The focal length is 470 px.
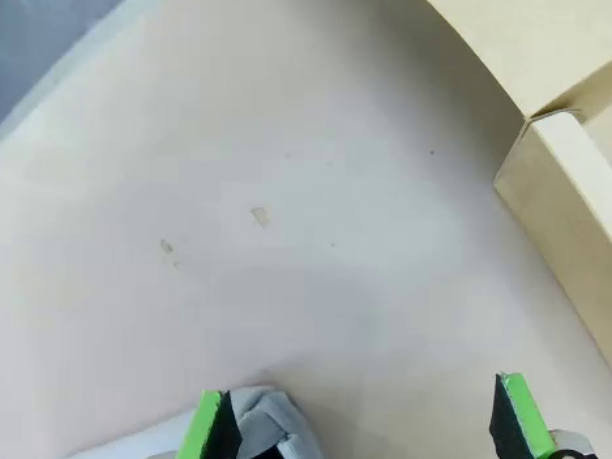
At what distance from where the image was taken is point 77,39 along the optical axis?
139.8 cm

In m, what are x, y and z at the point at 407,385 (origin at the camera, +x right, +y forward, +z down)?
(0.052, 0.229, 0.080)

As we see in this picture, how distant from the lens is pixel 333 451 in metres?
0.230

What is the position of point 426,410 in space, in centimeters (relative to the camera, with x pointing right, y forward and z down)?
(6.1, 22.5, 9.3)

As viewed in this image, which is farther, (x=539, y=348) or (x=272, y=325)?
(x=272, y=325)

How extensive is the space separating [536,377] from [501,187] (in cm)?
10.0

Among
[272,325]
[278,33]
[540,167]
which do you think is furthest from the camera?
[278,33]

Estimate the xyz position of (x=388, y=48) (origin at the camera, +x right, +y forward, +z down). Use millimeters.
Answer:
(48, 265, -108)

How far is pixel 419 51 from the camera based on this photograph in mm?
261

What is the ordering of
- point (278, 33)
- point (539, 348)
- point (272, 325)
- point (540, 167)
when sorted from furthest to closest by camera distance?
point (278, 33) > point (272, 325) > point (539, 348) > point (540, 167)

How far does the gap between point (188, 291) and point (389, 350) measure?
118 mm

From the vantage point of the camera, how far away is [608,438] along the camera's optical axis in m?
0.198

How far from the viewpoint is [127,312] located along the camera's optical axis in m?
0.272

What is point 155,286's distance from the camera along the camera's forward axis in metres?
0.270

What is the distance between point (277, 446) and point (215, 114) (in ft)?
0.642

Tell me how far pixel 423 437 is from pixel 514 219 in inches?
4.88

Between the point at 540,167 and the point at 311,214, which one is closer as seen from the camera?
the point at 540,167

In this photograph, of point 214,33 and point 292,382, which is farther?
point 214,33

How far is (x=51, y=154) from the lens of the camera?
0.310 meters

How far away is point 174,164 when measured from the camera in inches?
11.11

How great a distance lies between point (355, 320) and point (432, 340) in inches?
1.63

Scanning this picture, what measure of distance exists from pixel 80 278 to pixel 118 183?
0.067m

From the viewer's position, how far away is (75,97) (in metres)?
0.315
